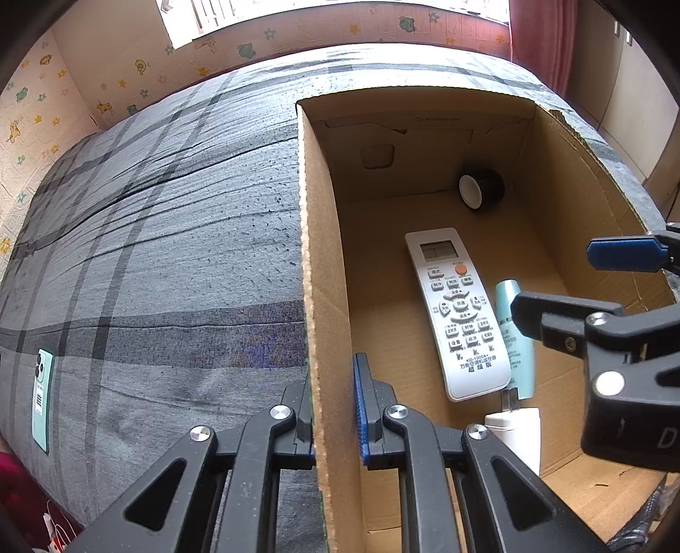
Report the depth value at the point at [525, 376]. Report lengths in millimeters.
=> approximately 135mm
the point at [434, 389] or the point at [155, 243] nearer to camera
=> the point at [434, 389]
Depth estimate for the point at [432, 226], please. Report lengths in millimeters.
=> approximately 220mm
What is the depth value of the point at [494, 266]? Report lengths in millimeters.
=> approximately 194mm
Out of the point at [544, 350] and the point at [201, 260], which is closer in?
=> the point at [544, 350]
